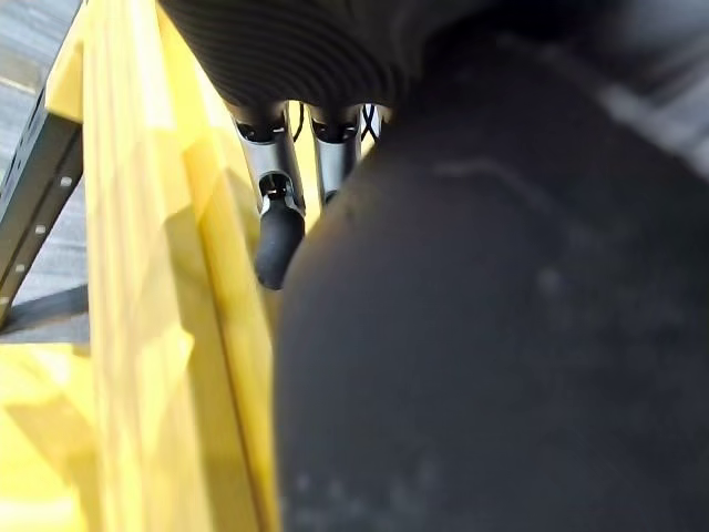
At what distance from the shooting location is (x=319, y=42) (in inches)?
2.54

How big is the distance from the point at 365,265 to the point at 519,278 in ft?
0.075

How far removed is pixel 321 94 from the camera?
8.1cm

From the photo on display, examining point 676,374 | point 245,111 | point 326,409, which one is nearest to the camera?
point 676,374

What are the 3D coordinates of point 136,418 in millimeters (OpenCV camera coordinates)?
(-85, 50, 132)

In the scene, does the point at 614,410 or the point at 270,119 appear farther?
the point at 270,119

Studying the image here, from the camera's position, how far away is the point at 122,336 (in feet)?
0.476

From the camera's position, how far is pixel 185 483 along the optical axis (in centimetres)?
11.0

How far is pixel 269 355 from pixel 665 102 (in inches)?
4.41

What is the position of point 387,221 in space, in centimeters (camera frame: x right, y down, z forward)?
(0.4, -1.0, 5.5)

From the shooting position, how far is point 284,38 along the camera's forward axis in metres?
0.065

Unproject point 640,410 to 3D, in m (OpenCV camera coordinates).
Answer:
(0.030, 0.014, 0.038)

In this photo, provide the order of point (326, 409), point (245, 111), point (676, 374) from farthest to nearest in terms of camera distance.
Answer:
point (245, 111)
point (326, 409)
point (676, 374)

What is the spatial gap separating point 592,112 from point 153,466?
15.3cm

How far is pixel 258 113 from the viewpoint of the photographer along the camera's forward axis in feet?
0.308

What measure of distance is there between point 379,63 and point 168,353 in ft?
0.370

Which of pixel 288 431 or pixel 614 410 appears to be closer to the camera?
pixel 614 410

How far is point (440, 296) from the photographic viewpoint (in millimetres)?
49

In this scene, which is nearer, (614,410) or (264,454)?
(614,410)

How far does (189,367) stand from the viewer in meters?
0.117

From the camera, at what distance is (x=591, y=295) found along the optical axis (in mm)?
41
